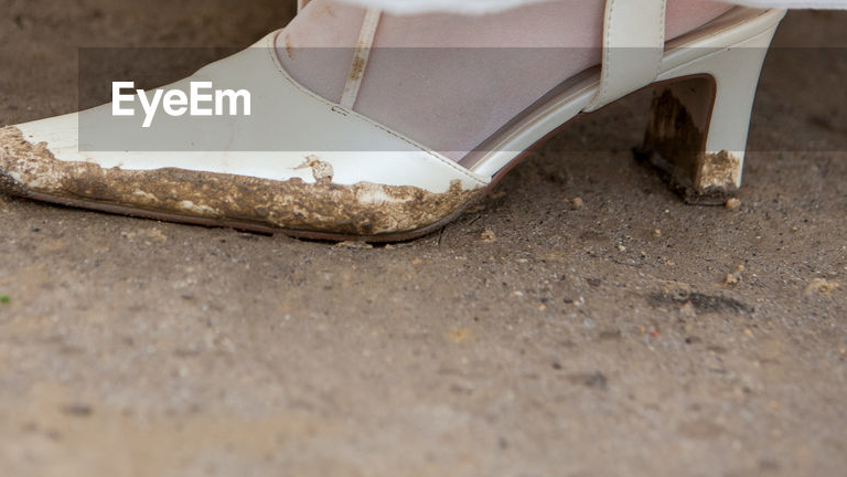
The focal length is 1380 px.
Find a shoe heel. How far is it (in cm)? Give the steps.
Position in the image: (705, 122)
Endpoints: (678, 192), (772, 27)
Apparent size = √((772 - 678)² + (192 - 27)²) = 190 px
True size ≈ 6.6 cm
Depth = focal length · true size / apparent size = 1380 · 6.6 / 190 = 47.9 cm
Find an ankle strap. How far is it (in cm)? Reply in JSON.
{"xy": [631, 40], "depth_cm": 43.0}
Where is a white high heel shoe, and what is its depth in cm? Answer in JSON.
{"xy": [376, 160], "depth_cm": 42.9}
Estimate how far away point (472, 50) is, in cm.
43.8
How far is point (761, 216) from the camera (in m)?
0.485
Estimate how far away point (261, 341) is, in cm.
38.7
